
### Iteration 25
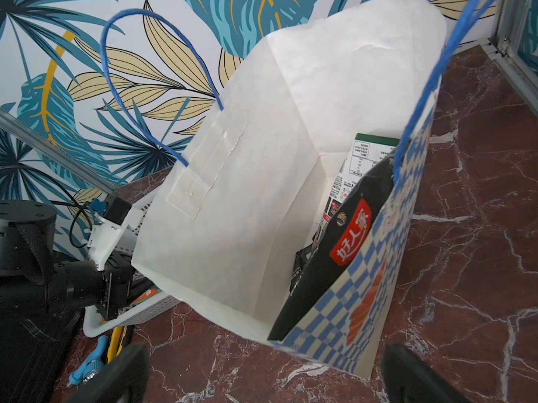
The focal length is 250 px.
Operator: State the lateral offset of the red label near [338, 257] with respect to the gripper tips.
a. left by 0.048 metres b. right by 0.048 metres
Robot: b
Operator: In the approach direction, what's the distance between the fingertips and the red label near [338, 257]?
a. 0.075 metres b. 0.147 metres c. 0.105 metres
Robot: a

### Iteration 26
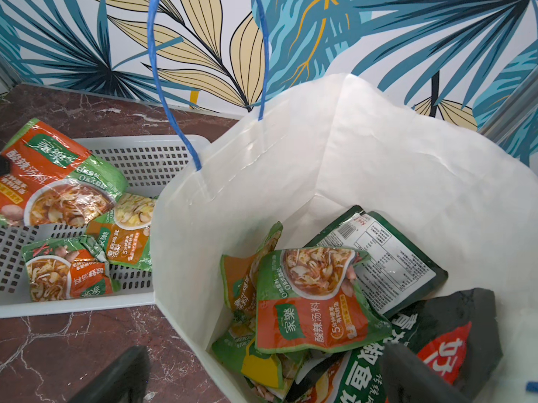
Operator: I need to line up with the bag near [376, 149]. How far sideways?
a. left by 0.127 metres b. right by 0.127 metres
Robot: b

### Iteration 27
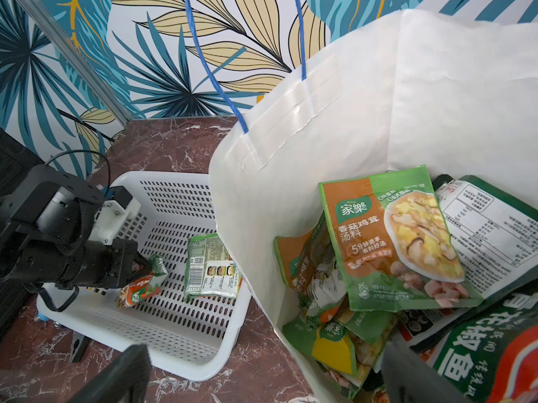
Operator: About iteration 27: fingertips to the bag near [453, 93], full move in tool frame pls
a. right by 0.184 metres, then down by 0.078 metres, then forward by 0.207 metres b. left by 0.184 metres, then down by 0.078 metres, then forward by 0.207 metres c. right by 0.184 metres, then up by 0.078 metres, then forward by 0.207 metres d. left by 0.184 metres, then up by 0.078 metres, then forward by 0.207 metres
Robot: c
